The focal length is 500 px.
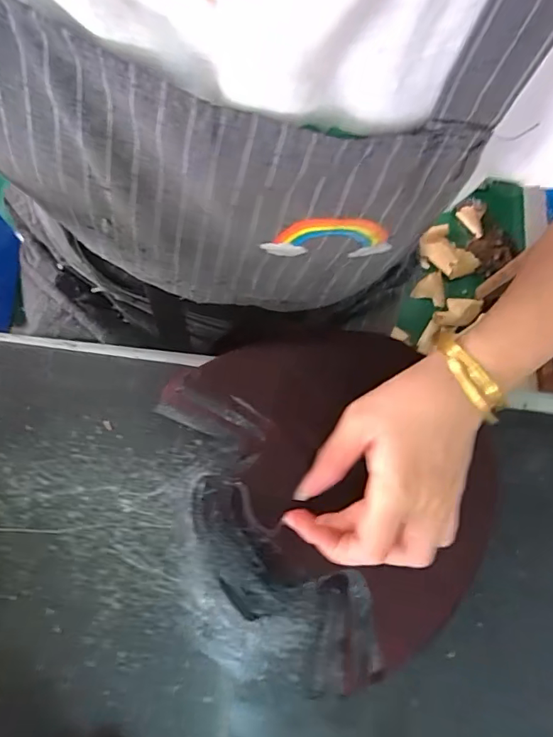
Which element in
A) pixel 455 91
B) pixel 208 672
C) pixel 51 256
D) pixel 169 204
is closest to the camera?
pixel 455 91

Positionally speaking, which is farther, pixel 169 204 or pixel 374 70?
pixel 169 204

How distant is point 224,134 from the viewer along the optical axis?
0.19 metres

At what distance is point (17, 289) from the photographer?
43.33 inches

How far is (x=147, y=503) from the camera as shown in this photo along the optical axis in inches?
13.09

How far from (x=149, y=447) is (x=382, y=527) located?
167mm

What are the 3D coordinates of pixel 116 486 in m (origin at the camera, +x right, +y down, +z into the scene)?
(-0.107, 0.079, 0.336)

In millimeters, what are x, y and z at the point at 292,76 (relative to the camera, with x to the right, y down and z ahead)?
(6, -104, 179)

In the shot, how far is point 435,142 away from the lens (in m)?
0.21

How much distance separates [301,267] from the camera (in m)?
0.28

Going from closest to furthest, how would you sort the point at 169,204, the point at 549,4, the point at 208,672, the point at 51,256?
1. the point at 549,4
2. the point at 169,204
3. the point at 208,672
4. the point at 51,256

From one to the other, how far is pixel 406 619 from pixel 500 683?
0.08m

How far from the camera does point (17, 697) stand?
0.30 meters

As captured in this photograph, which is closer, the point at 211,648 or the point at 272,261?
the point at 272,261

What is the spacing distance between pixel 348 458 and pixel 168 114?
0.639ft

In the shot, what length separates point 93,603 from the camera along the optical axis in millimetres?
320

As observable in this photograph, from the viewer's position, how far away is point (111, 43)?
176 millimetres

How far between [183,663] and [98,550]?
89mm

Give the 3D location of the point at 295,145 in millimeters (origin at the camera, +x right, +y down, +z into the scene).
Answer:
(7, -87, 195)

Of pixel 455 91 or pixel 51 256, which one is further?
pixel 51 256

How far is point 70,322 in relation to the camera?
44.3 cm

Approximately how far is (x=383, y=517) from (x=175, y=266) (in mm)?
181

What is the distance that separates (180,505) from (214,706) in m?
0.12
